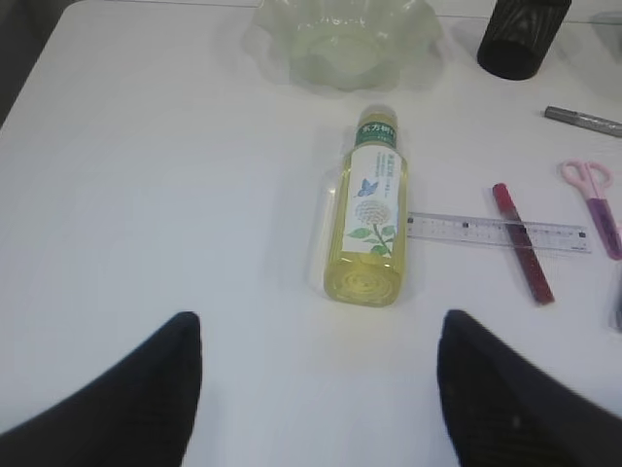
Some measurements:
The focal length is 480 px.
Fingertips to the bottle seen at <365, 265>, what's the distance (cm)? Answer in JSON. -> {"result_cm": 23.5}
